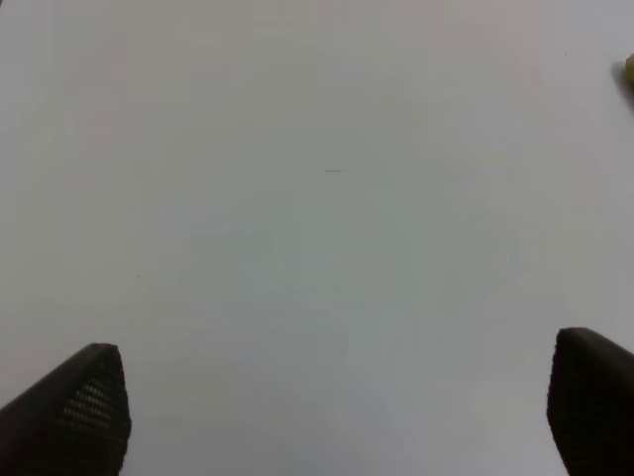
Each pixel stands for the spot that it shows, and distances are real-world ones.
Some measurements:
Work out how far the point at 264,31 is from the point at 300,82.
Around 69 mm.

What distance is there between the point at 394,61 and the point at 371,43?
It's about 29 mm.

Depth estimate for the point at 381,336, please.
383 mm or so.

Are the camera and the point at 371,43 more than 300 mm apart?
yes

Which of the point at 143,374 and the point at 264,31 is at the front, depth-wise?
That's the point at 143,374.

The point at 300,82 — depth?
That's 501 mm.

Depth comparison between the point at 202,451 and the point at 394,61: which is farther?
The point at 394,61 is farther.

